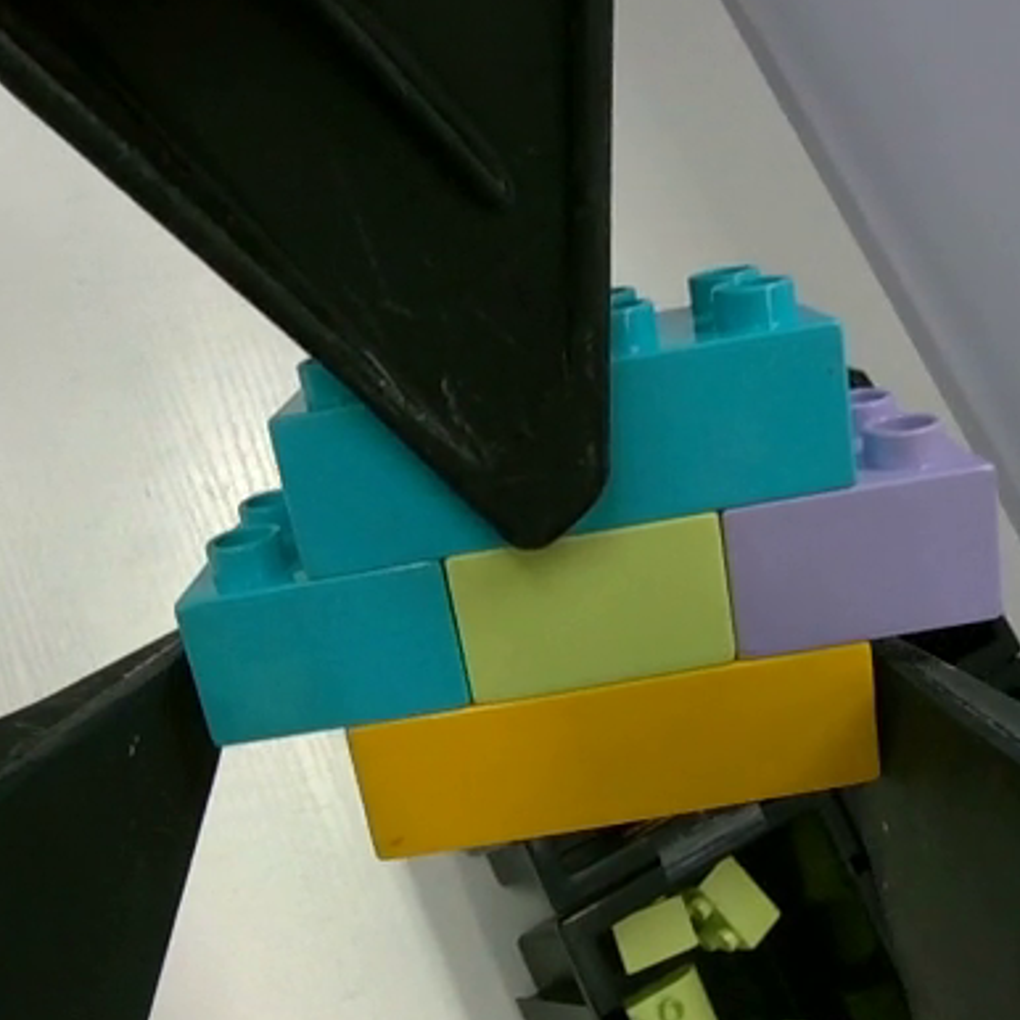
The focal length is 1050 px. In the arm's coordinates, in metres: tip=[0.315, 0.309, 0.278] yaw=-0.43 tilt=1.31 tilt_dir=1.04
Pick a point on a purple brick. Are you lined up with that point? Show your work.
Purple brick: at (883, 558)
Where the gripper would land, going straight down: (525, 648)
Error right in the image ≈ 0.027 m
Error up in the image ≈ 0.000 m
Image right, in the arm's axes = (cos(yaw), sin(yaw)) = (cos(-0.43), sin(-0.43)) = (0.909, -0.417)
Image up, in the arm's axes = (-sin(yaw), cos(yaw)) = (0.417, 0.909)
Move = error right × image right + error up × image up = 0.027 × (0.909, -0.417) + 0.000 × (0.417, 0.909) = (0.025, -0.011) m
Target = tip + move = (0.315, 0.309) + (0.025, -0.011) = (0.340, 0.298) m
Distance to move = √(0.025² + (-0.011)²) = 0.027 m
Lined up (within 0.02 m)? 0.027 ≥ 0.02, so no
